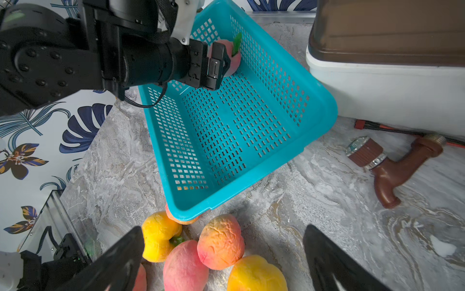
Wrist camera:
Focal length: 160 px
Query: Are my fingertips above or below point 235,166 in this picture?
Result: below
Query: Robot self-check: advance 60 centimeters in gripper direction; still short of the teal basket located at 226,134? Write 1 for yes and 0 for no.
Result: 0
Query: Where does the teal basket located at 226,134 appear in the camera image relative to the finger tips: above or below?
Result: above
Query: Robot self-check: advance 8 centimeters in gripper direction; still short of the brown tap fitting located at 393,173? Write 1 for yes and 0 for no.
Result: 1
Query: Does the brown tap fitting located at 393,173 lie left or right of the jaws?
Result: right
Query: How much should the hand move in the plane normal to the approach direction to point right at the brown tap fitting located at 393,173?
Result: right 21.8 centimeters / down 4.1 centimeters
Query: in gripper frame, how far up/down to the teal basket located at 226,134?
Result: down 5.8 centimeters
